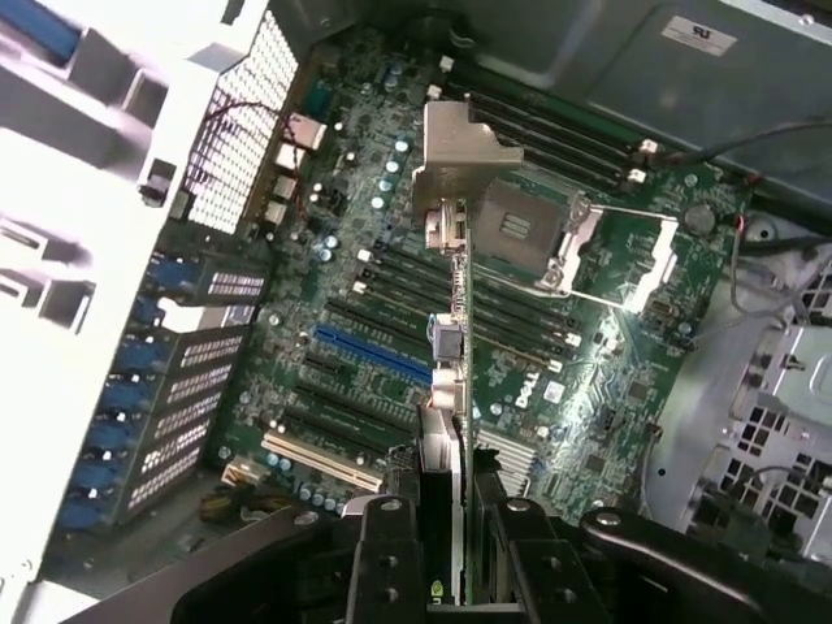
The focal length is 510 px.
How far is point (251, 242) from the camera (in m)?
0.333
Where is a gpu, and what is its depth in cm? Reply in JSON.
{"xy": [445, 377], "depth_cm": 15.6}
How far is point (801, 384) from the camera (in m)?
0.273
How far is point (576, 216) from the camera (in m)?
0.345
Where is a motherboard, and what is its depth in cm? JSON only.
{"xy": [376, 298], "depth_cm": 35.1}
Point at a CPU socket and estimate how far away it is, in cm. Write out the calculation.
Pixel: (533, 233)
Edges: (502, 259), (529, 194)
Apparent size = √((529 - 502)² + (259 - 194)²) = 70 px
Real size ≈ 4.7 cm
Distance from the camera = focal length × real size / apparent size = 510 × 4.7 / 70 = 34.2 cm
